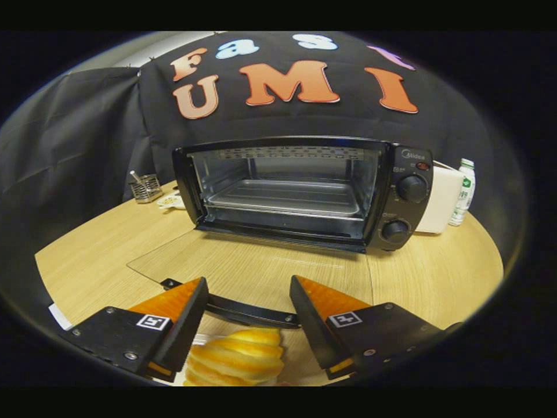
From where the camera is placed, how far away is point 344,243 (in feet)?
0.824

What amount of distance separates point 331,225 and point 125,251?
39.3 cm

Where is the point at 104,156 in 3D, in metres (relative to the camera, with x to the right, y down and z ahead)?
(-0.945, -0.362, 0.680)

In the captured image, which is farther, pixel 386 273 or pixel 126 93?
pixel 126 93

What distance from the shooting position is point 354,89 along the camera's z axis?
1.822ft

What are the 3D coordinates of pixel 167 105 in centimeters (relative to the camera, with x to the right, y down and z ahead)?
(-58.5, -68.9, 78.2)

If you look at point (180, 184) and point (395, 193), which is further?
point (180, 184)

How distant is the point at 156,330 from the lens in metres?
0.054

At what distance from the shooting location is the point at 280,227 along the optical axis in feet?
0.971

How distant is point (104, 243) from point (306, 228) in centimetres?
46.6

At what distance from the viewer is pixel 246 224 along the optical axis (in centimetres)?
30.9

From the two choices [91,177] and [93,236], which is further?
[91,177]

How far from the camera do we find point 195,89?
2.334 feet

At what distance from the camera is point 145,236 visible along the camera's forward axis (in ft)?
1.130

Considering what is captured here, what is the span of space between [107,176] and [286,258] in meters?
1.109

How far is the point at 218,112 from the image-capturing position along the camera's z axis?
0.771 meters

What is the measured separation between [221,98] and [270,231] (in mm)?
806

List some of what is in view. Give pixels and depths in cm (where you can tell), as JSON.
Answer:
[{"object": "wire basket", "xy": [146, 187]}, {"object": "bottle", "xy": [464, 191]}, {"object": "metal tray", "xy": [286, 200]}, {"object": "bread", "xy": [237, 356], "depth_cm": 10.5}, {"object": "white box", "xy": [442, 200]}, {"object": "round wooden tabletop", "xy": [103, 262], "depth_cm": 24.6}]
